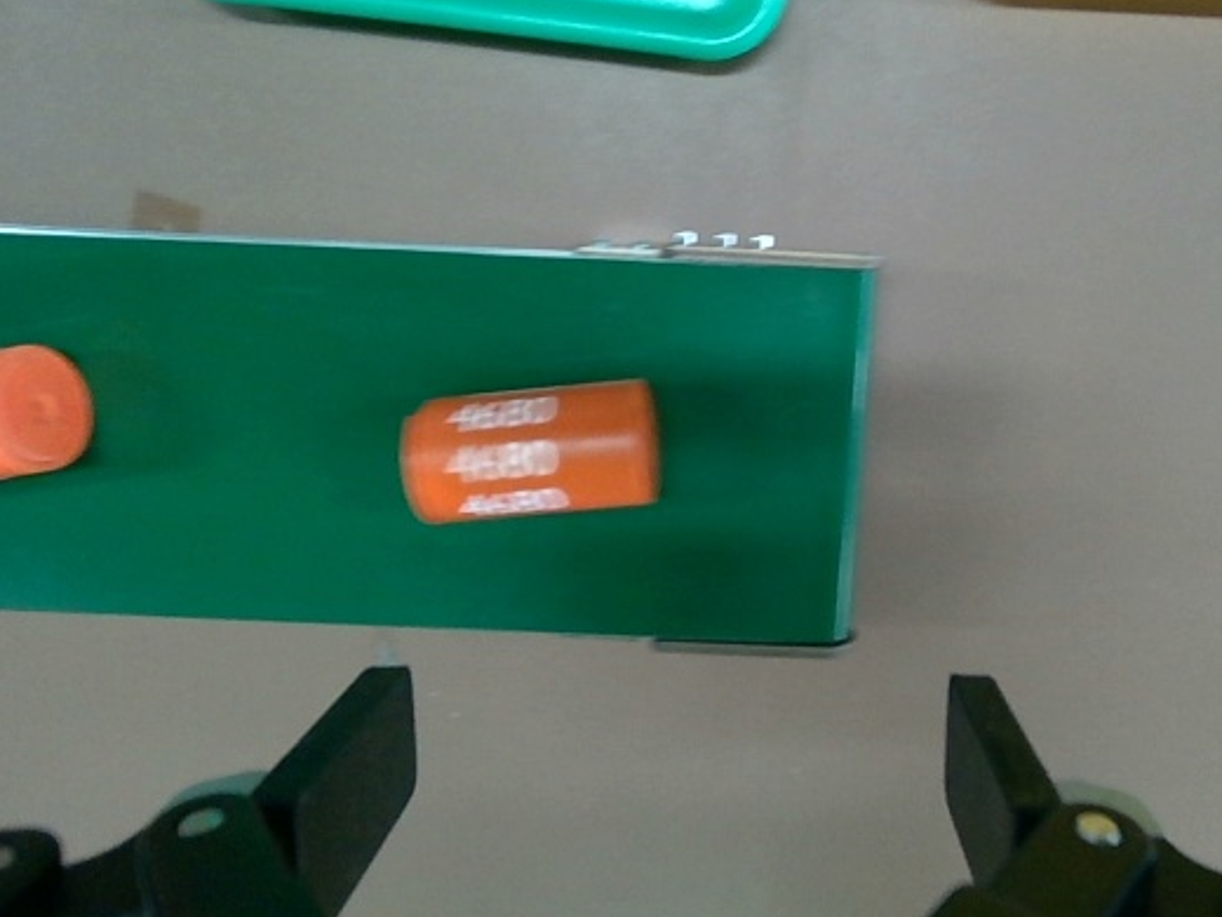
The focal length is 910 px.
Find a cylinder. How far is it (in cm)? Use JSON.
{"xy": [562, 445], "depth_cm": 30.5}
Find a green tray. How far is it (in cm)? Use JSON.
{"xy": [259, 372], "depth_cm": 34.1}
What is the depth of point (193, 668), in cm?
43.6
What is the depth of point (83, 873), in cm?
10.3
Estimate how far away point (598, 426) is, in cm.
30.6
